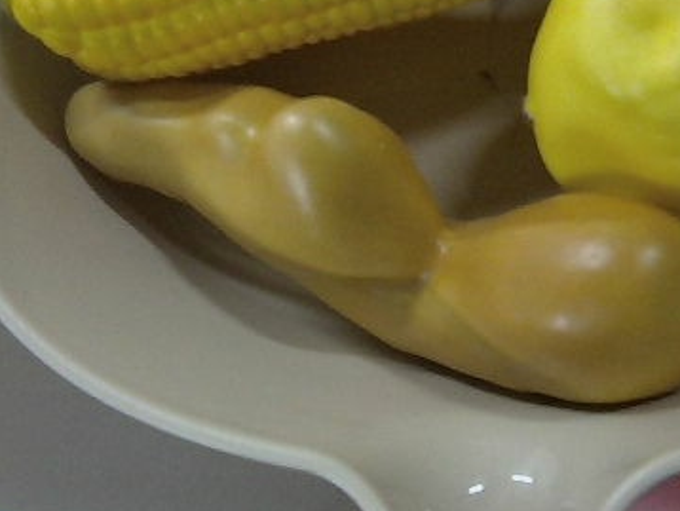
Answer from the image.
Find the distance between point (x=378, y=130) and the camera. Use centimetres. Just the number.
14.5
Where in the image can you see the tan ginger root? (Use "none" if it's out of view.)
(x=424, y=257)
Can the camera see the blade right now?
No.
